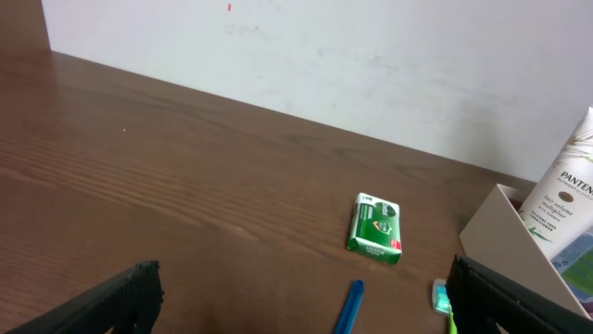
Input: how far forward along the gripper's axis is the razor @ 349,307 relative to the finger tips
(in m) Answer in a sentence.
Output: That'd be 0.120 metres.
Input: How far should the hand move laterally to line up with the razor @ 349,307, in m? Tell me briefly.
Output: Something like 0.047 metres right.
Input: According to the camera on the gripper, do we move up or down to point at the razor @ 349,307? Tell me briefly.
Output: Down from the camera's view.
